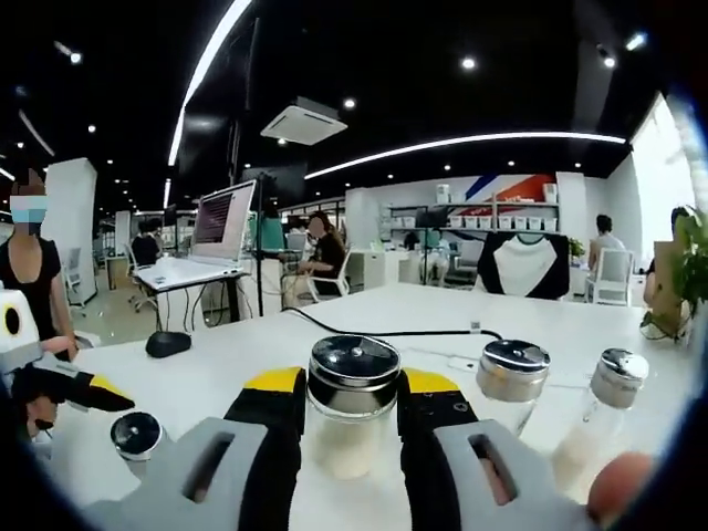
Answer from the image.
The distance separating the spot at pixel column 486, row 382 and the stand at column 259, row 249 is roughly 1.8 m.
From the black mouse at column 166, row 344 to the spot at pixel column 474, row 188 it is 5.5 m.
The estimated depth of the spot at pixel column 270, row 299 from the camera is 2.1 m.
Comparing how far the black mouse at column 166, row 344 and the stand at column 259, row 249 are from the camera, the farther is the stand.
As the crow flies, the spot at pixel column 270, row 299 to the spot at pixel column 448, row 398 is 2.2 m.
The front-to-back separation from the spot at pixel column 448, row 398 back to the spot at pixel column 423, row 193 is 5.0 m.
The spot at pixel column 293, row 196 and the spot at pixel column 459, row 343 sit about 1.7 m from each other.
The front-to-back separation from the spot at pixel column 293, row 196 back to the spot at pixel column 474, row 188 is 2.7 m.
